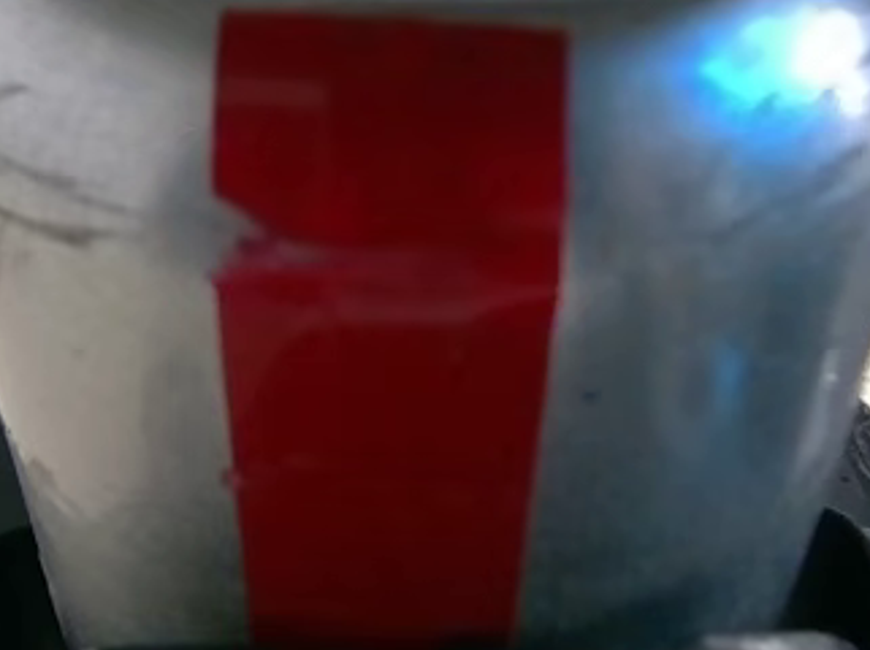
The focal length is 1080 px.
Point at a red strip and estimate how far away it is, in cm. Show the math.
Position in the image: (388, 358)
Edges: (221, 325), (551, 339)
Span in the image = sqrt((551 - 221)^2 + (339 - 325)^2) = 330 px
True span ≈ 1.7 cm
Distance = focal length * true span / span in the image = 1080 * 1.7 / 330 = 5.6 cm
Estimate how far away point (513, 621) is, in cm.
6.5
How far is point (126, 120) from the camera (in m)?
0.06
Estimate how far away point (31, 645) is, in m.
0.08
